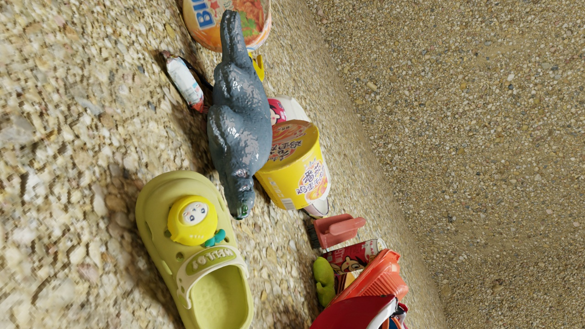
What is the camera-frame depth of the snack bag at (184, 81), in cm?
59.9
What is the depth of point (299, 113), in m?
0.898
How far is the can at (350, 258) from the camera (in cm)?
87.6
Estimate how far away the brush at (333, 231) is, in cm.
91.5
